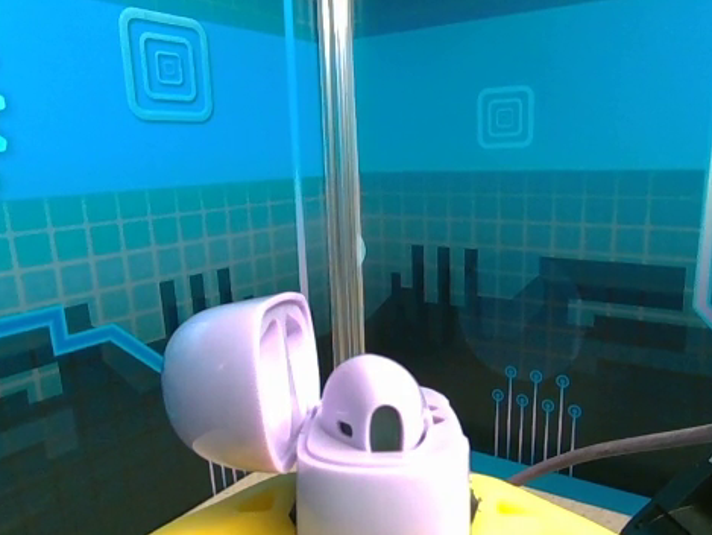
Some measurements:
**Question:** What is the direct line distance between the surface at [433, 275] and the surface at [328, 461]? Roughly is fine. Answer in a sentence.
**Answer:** As the crow flies, the surface at [433, 275] to the surface at [328, 461] is 816 mm.

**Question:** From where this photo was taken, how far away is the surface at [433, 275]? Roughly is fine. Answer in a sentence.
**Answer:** Along the camera's viewing axis, the surface at [433, 275] is 868 mm out.

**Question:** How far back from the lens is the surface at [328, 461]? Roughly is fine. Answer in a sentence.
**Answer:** From where the picture was taken, the surface at [328, 461] is about 60 mm away.

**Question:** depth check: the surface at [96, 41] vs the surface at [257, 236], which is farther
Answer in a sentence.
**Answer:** Comparing how far the surface at [96, 41] and the surface at [257, 236] are from the camera, the farther is the surface at [257, 236].

